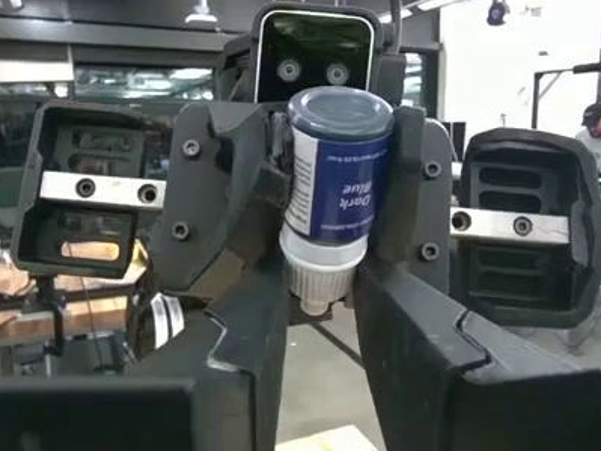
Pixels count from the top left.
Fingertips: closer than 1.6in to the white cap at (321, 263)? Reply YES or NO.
YES.
